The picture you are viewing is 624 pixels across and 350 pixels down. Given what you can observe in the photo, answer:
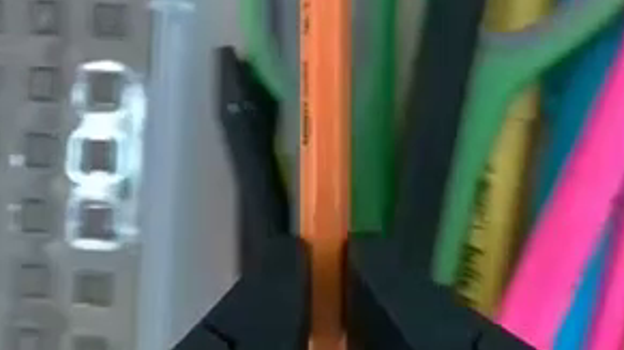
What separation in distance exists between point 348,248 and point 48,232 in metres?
0.108

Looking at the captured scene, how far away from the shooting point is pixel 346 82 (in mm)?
103

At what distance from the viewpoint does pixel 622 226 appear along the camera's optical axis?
0.124 meters

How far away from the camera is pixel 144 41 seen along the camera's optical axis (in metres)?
0.168

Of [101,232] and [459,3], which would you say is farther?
[101,232]

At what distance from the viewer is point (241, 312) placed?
7.8cm

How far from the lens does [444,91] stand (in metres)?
0.118

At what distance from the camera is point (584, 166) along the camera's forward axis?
4.76 inches

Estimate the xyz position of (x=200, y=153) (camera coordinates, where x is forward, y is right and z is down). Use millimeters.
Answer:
(164, -27, -5)

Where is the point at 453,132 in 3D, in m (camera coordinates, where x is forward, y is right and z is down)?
(0.119, 0.024, -0.007)

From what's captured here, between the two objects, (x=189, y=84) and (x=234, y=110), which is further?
(x=189, y=84)

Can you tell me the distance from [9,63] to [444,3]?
121mm

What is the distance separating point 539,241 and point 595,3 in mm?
41

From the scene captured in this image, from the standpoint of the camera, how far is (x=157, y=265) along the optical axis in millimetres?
170

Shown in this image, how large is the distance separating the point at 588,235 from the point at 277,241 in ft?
0.180

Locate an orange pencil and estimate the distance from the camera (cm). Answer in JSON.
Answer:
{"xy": [322, 37], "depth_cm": 10.2}

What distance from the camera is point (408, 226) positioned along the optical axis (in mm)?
121
